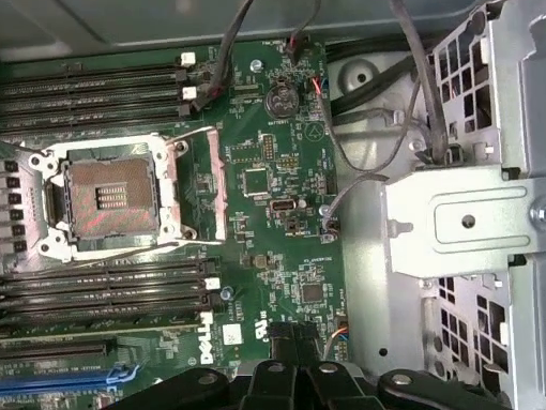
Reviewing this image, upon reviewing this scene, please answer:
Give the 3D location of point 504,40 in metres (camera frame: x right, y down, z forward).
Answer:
(0.106, -0.075, 0.192)

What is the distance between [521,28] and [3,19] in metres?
0.253

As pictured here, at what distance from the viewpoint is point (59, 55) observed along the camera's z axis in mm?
266

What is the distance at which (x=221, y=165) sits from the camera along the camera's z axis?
0.213m

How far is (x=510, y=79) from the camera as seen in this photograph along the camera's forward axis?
0.193 metres

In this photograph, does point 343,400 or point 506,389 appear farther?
point 506,389

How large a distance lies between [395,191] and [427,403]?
11.2cm

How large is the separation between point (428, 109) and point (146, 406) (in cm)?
16.5

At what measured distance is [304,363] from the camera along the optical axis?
0.120 meters

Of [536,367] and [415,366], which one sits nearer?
[536,367]

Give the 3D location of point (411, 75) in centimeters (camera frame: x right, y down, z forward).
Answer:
(9.4, -8.8, 28.7)

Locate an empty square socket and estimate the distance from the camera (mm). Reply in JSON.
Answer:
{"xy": [104, 199], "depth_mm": 268}

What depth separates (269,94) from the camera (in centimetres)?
26.4

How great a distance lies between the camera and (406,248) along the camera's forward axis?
0.190 meters

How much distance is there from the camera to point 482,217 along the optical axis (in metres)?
0.190

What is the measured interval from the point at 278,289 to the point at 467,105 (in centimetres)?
15.4

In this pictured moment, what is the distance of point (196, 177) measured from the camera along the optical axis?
0.886ft

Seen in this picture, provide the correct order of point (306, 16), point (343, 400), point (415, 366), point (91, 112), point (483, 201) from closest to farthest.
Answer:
1. point (343, 400)
2. point (483, 201)
3. point (306, 16)
4. point (91, 112)
5. point (415, 366)
